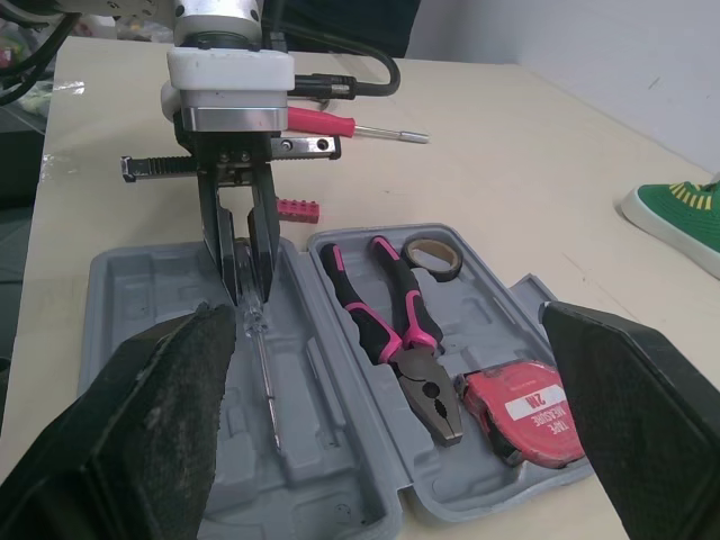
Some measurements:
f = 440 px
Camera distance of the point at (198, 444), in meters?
0.073
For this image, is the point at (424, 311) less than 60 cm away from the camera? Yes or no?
Yes
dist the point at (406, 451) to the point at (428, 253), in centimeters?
16.3
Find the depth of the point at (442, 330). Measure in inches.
10.4
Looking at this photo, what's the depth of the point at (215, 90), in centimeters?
17.3
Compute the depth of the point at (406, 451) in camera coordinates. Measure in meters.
0.195
